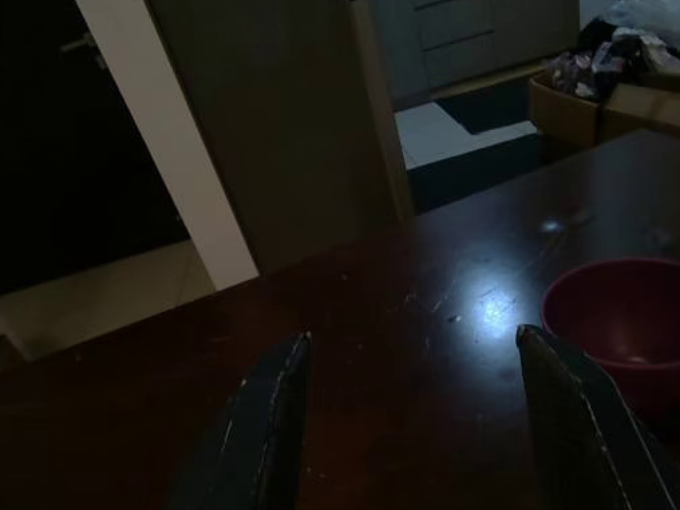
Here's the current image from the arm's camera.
Q: Depth reading at the cup at [639, 321]? In cm, please.
A: 30.6 centimeters.
Q: Depth reading at the point at [645, 297]? In cm, please.
A: 30.2 centimeters.
Q: Depth reading at the point at [552, 241]? In cm, please.
A: 45.4 centimeters.
Q: Depth reading at the point at [467, 313]? In cm, please.
A: 40.3 centimeters.
Q: Depth reading at the point at [494, 420]? In cm, please.
A: 30.9 centimeters.
Q: Depth reading at the point at [533, 439]? In cm, please.
A: 9.8 centimeters.
Q: What is the distance between the cup at [639, 321] and the point at [533, 439], measured point to point? In cm, please.
A: 24.9 centimeters.
Q: Check: the point at [279, 395] nearer than 10 centimeters to camera? Answer yes or no.
A: Yes.
